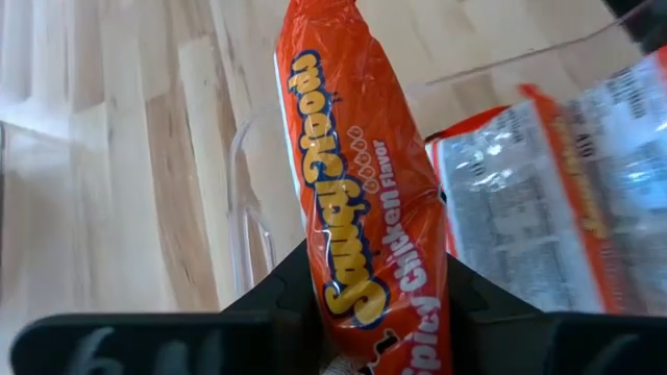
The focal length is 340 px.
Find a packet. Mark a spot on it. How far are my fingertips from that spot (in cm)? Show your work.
Where the fingertips would meet: at (367, 249), depth ≈ 11.0 cm
Packet: at (367, 188), depth ≈ 6.8 cm
Forward = object depth - fingertip depth = 6.8 - 11.0 = -4.2 cm
Right of the fingertips ≈ -0.4 cm
Down from the fingertips ≈ -2.0 cm
Total distance = sqrt(forward^2 + right^2 + down^2) = sqrt((-4.2)^2 + (-0.4)^2 + (-2.0)^2) = 4.7 cm
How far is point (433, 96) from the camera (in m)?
0.275
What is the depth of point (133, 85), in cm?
34.8
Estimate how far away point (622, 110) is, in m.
0.158
